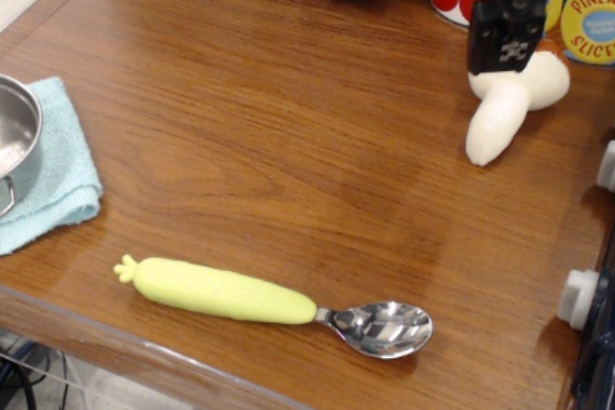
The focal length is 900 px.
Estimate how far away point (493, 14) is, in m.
0.374
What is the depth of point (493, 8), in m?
0.375
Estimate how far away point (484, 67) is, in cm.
41.5
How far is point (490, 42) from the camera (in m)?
0.384
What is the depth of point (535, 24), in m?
0.374
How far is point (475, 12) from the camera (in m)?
0.379
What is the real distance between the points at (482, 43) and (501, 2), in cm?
2.9
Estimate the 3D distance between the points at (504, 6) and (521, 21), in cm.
0.9
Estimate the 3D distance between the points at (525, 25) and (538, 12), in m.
0.007
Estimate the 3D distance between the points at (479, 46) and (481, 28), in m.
0.012
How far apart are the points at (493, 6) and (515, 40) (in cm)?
1.8
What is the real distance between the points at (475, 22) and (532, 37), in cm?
2.5
